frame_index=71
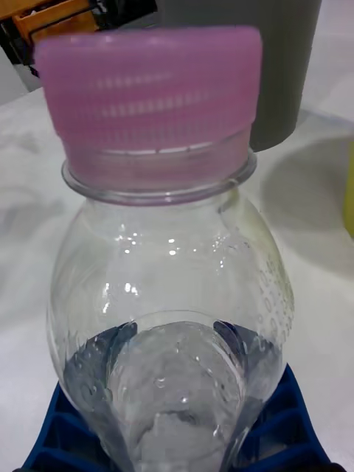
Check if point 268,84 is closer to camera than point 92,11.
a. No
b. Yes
b.
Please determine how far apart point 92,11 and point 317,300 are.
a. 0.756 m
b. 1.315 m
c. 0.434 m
b.
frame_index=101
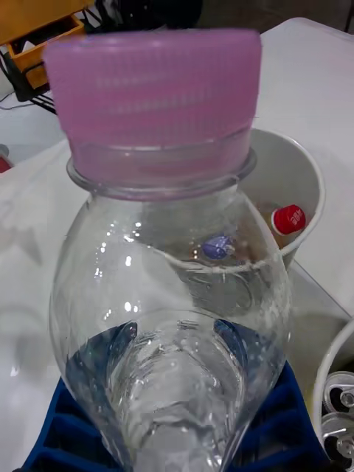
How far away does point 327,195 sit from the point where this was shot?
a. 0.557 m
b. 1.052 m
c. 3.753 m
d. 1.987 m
a.
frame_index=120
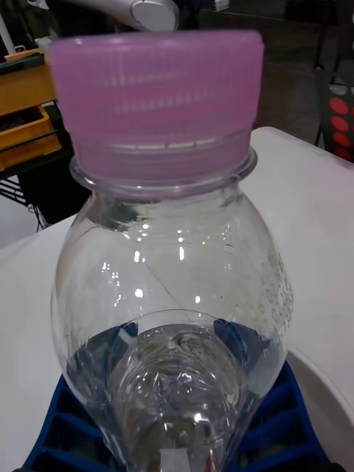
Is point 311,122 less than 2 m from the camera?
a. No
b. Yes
a.
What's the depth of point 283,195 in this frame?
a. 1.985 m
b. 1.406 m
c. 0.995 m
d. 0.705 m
d.
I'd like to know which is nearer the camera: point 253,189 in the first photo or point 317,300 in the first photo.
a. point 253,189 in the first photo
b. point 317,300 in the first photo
b.
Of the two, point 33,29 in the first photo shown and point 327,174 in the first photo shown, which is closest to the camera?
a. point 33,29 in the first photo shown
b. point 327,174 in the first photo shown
b.
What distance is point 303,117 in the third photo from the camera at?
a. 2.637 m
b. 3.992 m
a.
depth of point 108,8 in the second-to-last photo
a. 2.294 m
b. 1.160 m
b.
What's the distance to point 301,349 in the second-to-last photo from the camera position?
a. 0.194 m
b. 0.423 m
b.
